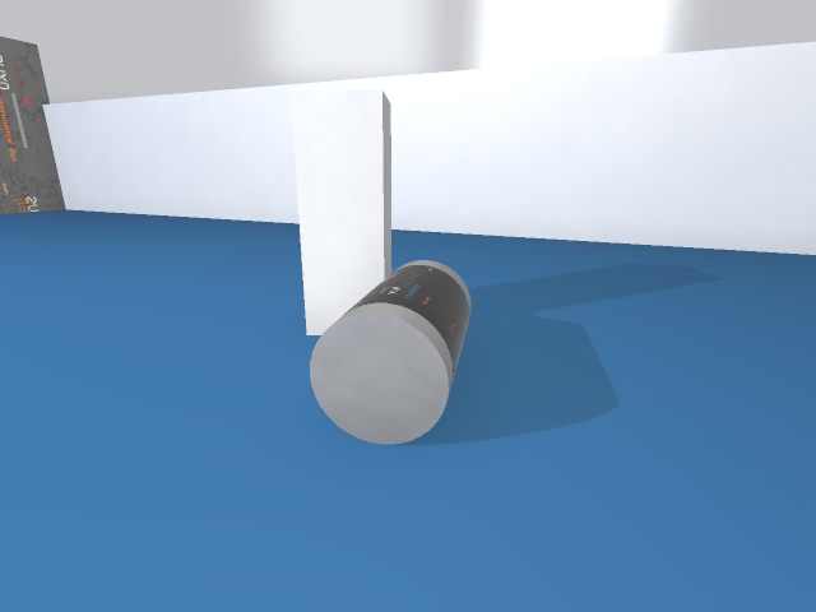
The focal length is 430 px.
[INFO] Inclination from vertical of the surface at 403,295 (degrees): 82
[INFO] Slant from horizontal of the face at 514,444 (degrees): 0
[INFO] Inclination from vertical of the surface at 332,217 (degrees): 0
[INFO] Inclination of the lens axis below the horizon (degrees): 17
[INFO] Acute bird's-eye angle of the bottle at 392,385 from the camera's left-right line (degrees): 77
